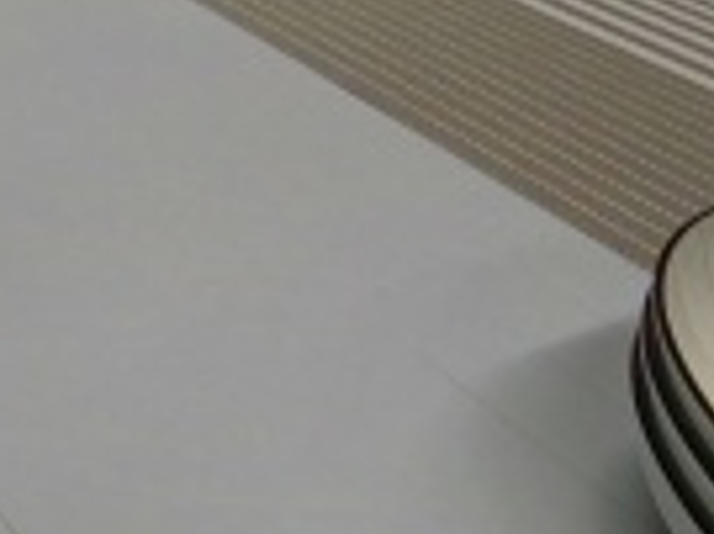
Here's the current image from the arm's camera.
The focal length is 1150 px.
Tell me the distance from the viewpoint to the spot at (409, 356). Answer in inches. Format: JSON -> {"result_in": 11.7}
I want to know how far the spot at (647, 155) is from the camera. Answer in inches. Format: JSON -> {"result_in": 17.0}
please estimate depth for the spot at (23, 87)
Answer in inches. Format: JSON -> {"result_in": 14.8}
How much distance separates the camera from the spot at (304, 203)? Answer in inches. Format: JSON -> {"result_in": 13.8}
Going by depth from the camera, is the spot at (55, 473) the nearer one relative to the spot at (695, 55)? Format: JSON -> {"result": true}
please estimate depth for the spot at (7, 13)
Answer in inches. Format: JSON -> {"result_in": 16.9}
